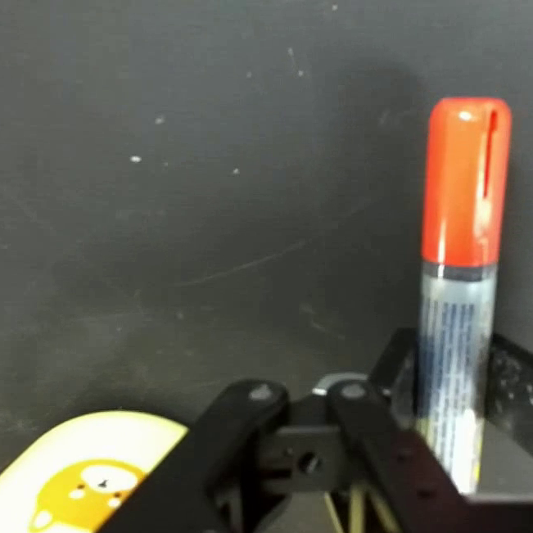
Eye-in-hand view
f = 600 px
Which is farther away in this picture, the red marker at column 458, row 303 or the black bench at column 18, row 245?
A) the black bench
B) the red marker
A
